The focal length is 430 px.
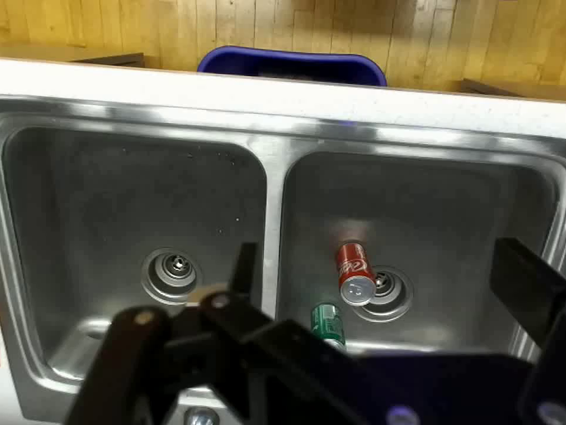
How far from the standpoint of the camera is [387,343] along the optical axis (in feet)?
2.60

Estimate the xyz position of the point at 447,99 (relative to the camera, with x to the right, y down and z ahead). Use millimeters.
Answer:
(197, -135, 507)

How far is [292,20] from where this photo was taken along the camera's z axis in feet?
4.18

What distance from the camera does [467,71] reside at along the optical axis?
4.211 ft

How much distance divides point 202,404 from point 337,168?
44.6 cm

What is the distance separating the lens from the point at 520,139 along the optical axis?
1.689ft

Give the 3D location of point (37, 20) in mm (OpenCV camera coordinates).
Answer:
(-755, -589, 1340)

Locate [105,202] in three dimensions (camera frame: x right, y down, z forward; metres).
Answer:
(-0.298, -0.017, 0.733)

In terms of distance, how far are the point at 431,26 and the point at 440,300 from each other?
87.0 cm

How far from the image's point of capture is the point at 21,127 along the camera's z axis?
574mm

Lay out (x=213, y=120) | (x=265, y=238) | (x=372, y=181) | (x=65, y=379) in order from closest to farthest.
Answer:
(x=213, y=120) → (x=265, y=238) → (x=372, y=181) → (x=65, y=379)

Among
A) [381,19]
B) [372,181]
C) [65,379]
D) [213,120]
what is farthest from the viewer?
[381,19]

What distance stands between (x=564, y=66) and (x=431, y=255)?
93.6 cm

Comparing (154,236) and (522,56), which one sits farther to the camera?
(522,56)

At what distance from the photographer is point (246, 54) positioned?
84.4 cm

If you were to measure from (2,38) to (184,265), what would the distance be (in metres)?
1.10

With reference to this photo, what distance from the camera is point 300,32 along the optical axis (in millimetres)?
1285

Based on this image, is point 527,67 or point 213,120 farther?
point 527,67

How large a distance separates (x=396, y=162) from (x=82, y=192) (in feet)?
1.70

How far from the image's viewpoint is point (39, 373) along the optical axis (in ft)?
2.37

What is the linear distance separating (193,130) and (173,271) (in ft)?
1.18

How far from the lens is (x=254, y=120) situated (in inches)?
21.03

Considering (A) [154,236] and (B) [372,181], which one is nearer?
(B) [372,181]
